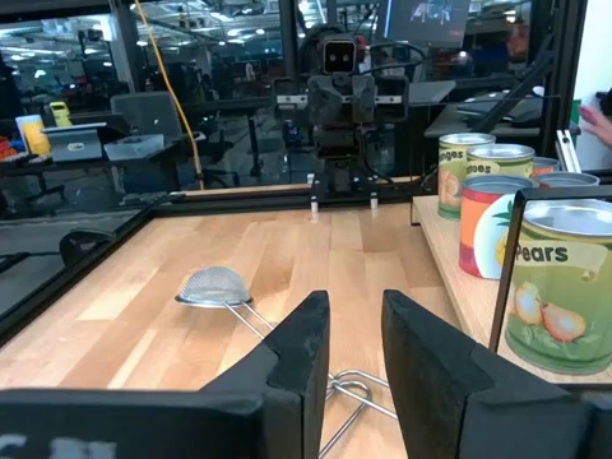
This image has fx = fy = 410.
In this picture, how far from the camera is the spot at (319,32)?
Approx. 0.592 metres.
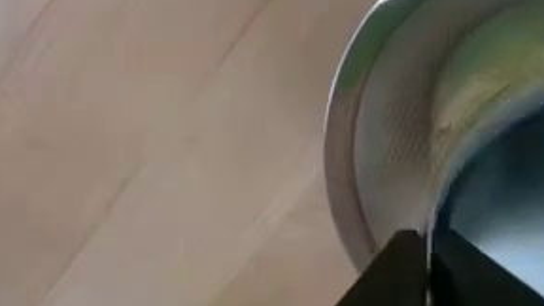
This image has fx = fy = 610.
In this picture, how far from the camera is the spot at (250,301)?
Approx. 0.221 metres.
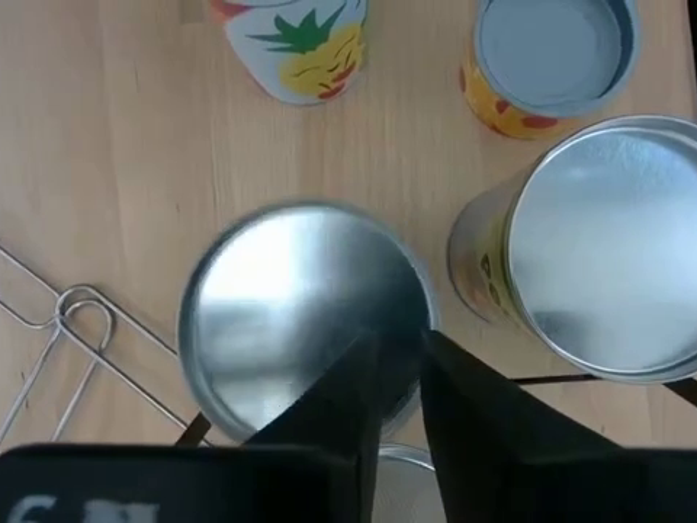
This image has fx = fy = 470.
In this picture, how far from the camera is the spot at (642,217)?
Approx. 0.116 metres.
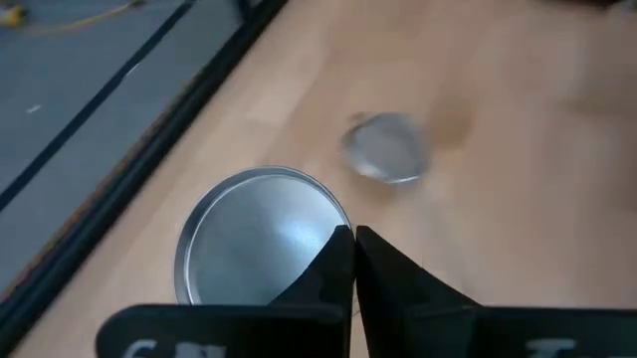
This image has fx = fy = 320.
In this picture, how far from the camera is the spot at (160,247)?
Approx. 0.306 metres.
